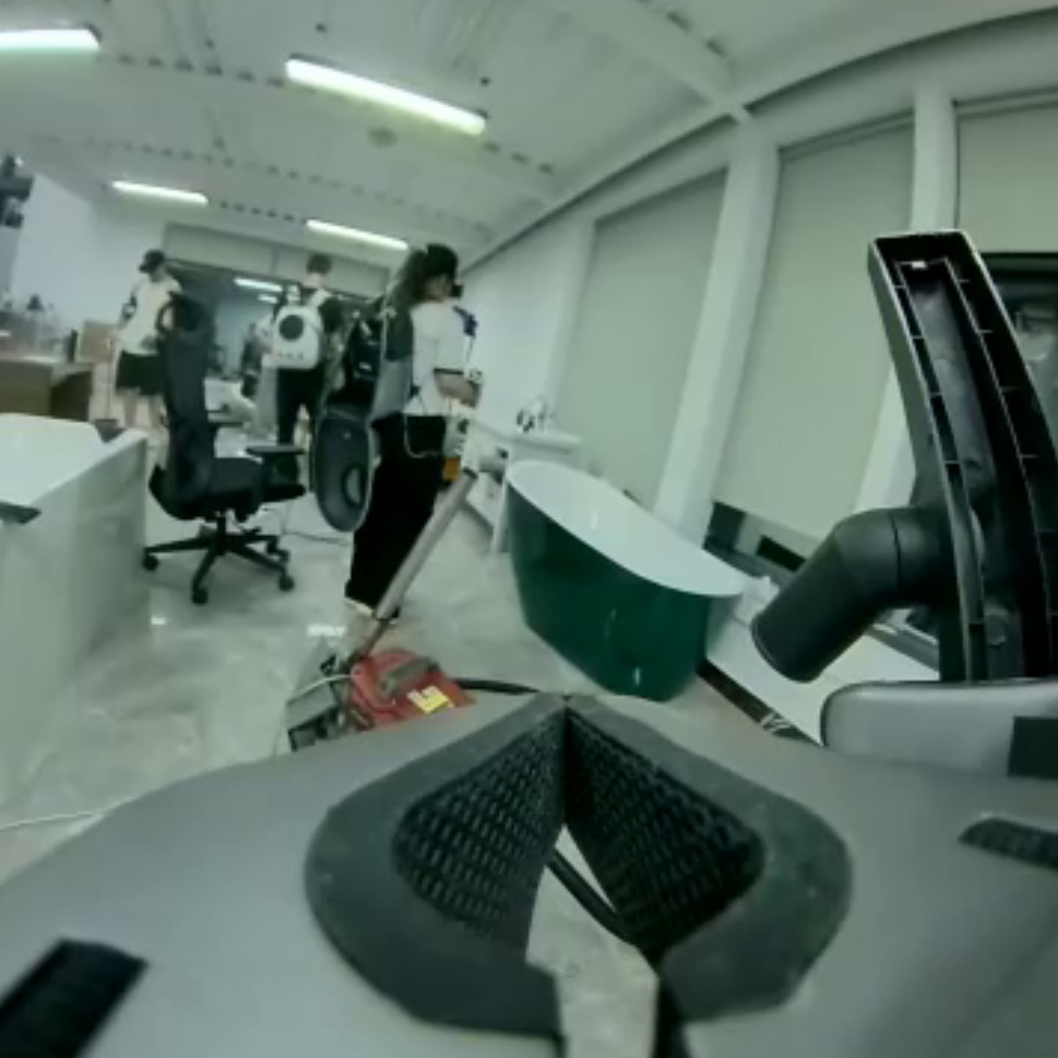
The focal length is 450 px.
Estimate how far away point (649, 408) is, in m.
2.62
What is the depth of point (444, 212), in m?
4.61
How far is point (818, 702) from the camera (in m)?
1.35
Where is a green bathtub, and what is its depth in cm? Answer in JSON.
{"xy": [625, 583], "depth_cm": 151.9}
